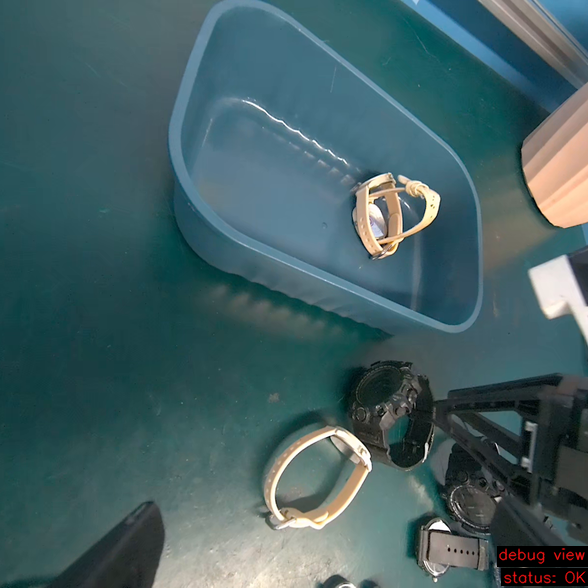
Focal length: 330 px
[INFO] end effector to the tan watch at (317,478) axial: 9.4cm.
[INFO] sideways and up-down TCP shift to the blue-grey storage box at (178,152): Left by 7.1cm, then up by 8.1cm.
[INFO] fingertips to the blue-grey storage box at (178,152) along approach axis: 10.8cm.
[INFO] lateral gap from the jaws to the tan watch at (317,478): Left by 0.8cm.
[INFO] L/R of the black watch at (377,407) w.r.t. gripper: Right.
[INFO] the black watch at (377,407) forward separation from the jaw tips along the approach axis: 11.1cm.
